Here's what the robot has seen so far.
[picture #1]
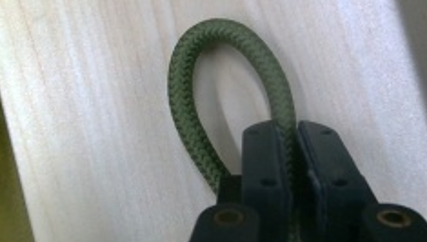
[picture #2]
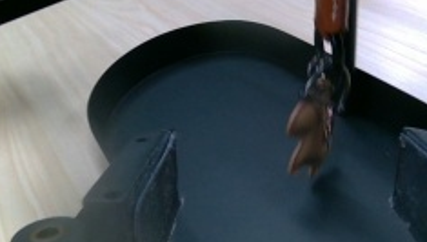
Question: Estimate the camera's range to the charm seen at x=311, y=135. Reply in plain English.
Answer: It's 180 millimeters away.

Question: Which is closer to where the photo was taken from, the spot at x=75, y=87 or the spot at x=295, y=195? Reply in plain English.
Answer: The spot at x=295, y=195 is nearer the lens.

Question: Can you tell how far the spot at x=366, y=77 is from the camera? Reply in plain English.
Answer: Maybe 230 millimeters.

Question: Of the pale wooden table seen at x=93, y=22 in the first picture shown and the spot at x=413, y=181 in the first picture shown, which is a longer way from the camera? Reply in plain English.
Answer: Farther: the pale wooden table seen at x=93, y=22 in the first picture shown

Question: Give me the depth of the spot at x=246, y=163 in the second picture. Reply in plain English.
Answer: Maybe 243 millimeters.

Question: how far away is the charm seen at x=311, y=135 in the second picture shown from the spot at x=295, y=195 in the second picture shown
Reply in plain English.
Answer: The distance is about 50 millimeters.

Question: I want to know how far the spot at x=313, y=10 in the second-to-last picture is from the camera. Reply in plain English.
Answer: 111 millimeters.

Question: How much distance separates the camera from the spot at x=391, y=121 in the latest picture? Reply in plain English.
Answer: 228 millimeters from the camera.

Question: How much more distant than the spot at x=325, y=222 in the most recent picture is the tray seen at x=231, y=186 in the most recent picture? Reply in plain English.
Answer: by 33 millimeters

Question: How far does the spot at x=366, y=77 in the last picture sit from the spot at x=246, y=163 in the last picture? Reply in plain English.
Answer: They're about 89 millimeters apart.

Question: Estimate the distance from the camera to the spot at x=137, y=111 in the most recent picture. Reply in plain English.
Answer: Looks like 305 millimeters.

